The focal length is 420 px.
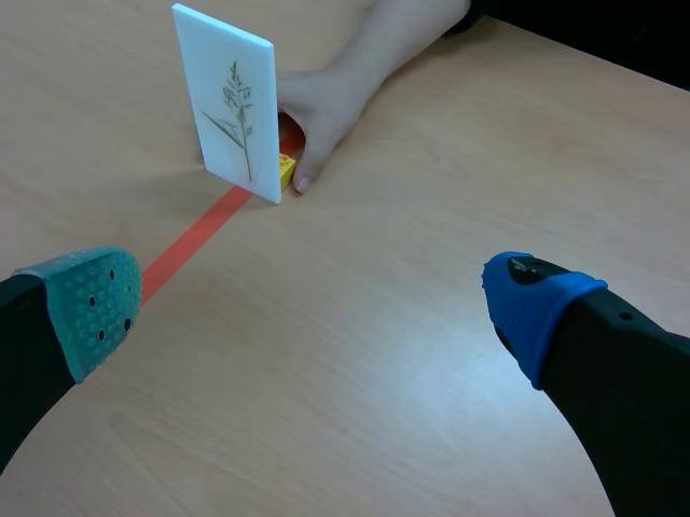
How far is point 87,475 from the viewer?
25.4cm

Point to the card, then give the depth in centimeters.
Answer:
(229, 108), 30.2 centimeters

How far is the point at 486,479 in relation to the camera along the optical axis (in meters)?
0.28

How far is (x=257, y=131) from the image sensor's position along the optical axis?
1.012ft

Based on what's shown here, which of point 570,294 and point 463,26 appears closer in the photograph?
point 570,294

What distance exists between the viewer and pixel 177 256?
33.5 cm

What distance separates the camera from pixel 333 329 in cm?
31.8

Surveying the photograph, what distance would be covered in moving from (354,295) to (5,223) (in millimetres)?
288

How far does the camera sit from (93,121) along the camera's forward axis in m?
0.40

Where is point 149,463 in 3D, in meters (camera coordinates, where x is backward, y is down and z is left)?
(-0.261, 0.130, 0.127)

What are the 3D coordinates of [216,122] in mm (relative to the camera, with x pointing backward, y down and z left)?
(-321, -103, 104)

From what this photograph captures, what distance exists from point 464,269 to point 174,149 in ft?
0.94

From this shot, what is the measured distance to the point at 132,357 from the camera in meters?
0.29

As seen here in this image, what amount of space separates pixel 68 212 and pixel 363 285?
9.94 inches

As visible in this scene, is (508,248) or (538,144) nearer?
(508,248)

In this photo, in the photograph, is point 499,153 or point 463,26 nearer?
point 499,153

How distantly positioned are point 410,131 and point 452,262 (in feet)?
0.50

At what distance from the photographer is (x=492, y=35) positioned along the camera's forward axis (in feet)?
1.76
